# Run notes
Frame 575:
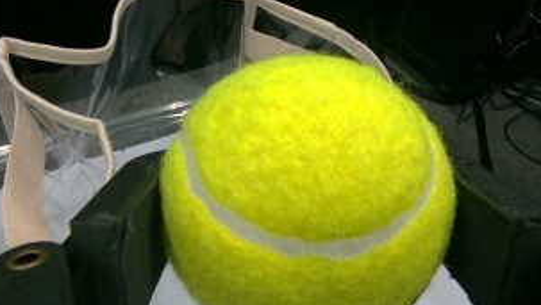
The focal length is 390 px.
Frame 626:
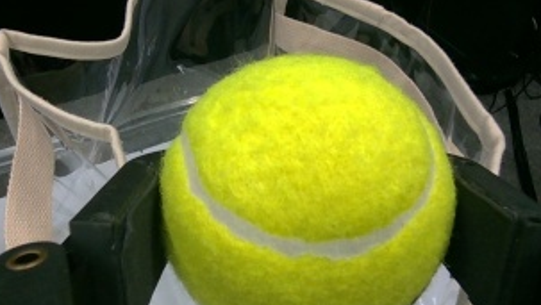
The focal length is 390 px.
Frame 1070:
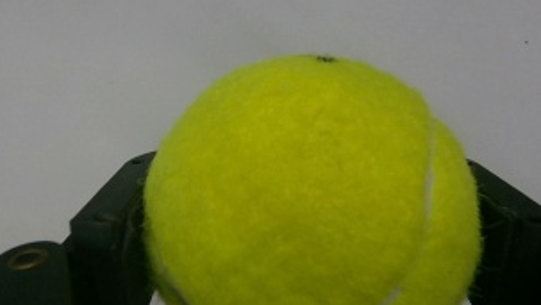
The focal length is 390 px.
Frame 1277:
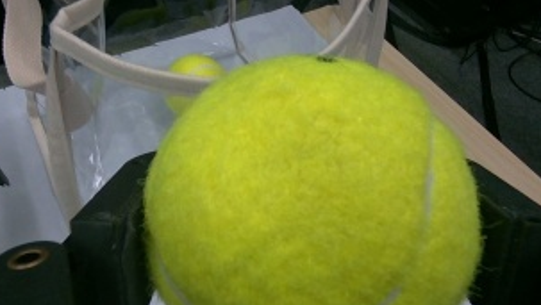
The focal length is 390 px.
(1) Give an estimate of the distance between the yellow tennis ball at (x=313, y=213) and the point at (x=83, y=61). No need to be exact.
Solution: 14 cm
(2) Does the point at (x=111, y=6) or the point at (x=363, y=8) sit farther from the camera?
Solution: the point at (x=111, y=6)
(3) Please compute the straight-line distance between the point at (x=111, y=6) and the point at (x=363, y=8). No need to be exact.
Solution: 29 cm
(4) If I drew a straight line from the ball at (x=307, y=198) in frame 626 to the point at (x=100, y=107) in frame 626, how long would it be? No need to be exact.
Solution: 24 cm
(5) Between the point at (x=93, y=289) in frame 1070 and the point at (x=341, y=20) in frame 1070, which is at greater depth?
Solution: the point at (x=341, y=20) in frame 1070
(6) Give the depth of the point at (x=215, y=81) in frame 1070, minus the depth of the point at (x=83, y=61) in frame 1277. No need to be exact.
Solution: 5 cm
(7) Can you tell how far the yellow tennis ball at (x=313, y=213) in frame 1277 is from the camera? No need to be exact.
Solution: 6 cm
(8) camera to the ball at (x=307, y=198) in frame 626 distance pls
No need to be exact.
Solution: 7 cm
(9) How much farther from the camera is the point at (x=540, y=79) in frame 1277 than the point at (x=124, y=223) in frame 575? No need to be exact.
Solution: 144 cm
